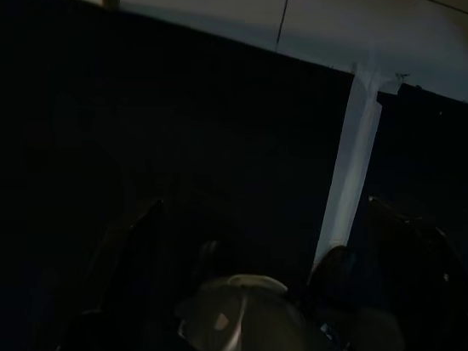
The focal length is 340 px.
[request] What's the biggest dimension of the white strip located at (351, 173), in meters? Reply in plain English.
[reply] Along its longest axis, the white strip located at (351, 173) measures 0.382 meters.
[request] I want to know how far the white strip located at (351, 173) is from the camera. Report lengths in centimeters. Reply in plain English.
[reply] From where the picture was taken, the white strip located at (351, 173) is about 68.9 centimeters away.
